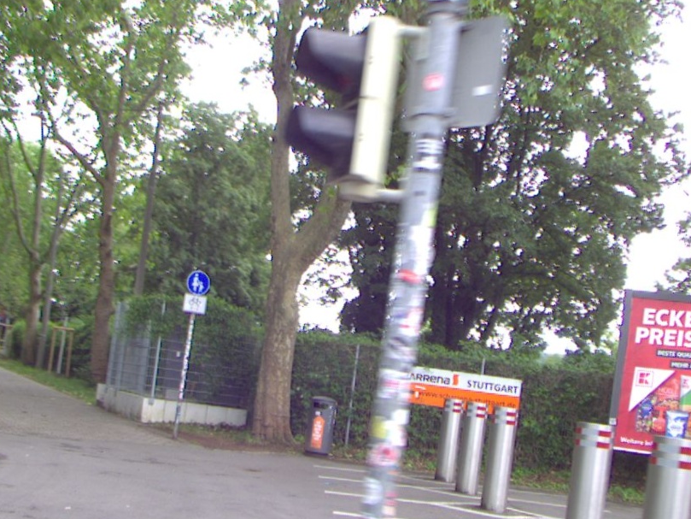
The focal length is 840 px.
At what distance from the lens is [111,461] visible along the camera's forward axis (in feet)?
34.7

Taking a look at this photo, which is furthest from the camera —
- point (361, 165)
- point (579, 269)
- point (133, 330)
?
point (579, 269)

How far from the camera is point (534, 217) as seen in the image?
957 inches

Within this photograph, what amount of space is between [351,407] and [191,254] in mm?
35779

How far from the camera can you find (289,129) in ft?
10.4

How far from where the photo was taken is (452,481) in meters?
13.2

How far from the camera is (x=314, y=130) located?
309cm

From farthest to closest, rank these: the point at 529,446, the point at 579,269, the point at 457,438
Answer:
the point at 579,269, the point at 529,446, the point at 457,438

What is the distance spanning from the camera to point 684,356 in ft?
48.3

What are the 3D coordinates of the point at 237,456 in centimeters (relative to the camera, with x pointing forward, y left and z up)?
(1325, 175, -303)

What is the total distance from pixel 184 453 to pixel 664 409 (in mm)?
8228

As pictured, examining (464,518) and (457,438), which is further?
(457,438)

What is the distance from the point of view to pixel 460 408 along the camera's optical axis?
1342 centimetres

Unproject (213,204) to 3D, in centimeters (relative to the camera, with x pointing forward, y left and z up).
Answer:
(4984, 782, 303)

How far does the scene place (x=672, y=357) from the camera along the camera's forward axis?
14.7 meters

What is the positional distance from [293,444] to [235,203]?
34.5 meters

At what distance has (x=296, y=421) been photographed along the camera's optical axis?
16981 mm

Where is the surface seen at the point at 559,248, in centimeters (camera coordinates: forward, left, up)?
(2794, -689, 29)

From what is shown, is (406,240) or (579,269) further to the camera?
(579,269)

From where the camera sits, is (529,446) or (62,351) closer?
(529,446)

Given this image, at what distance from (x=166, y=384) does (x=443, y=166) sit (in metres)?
20.5

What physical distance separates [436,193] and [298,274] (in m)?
13.3

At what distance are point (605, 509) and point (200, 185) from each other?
45602 millimetres
